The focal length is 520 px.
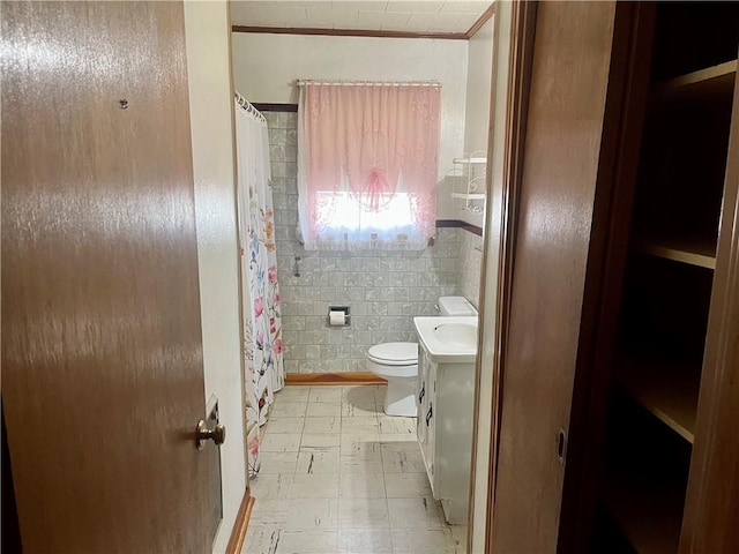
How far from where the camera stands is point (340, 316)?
389cm

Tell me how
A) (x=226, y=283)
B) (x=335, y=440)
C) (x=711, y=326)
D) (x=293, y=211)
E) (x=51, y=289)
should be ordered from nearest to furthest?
(x=51, y=289)
(x=711, y=326)
(x=226, y=283)
(x=335, y=440)
(x=293, y=211)

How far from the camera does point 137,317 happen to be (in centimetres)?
79

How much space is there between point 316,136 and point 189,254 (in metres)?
2.70

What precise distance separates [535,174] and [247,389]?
6.41 ft

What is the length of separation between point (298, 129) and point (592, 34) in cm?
278

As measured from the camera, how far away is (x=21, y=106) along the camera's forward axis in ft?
1.64

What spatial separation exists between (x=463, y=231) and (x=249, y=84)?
1820mm

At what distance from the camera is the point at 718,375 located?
2.37 feet

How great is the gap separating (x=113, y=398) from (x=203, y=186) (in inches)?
41.2

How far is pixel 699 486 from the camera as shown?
2.47 ft

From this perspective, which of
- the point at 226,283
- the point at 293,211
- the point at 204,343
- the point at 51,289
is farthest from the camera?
the point at 293,211

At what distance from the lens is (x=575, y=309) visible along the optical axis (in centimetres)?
111

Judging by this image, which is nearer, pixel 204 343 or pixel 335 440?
pixel 204 343

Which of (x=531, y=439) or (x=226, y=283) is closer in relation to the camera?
(x=531, y=439)

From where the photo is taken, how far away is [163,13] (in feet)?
2.95

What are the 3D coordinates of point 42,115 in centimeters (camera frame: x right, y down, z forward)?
(-34, -17, 54)

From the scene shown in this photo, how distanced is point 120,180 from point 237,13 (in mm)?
2979

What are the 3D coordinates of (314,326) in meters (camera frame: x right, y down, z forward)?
(-0.42, 0.37, 3.97)

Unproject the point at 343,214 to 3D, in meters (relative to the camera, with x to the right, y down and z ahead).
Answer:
(-0.19, -0.45, 3.74)

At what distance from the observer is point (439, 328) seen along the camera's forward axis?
2.78 meters

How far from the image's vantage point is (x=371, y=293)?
155 inches

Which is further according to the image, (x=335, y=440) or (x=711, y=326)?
(x=335, y=440)
